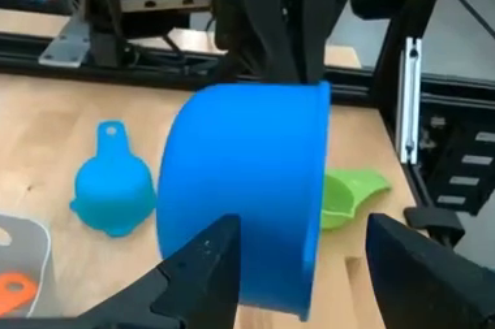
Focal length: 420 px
Input: Would the gripper still be short of the blue cup at 242,163 after advancing 40 mm in the direction it points? Write 1 for yes and 0 for no.
Output: 0
Input: lateral/vertical alignment correction for the blue cup at 242,163
[millimetres]
Output: left 16 mm / up 15 mm
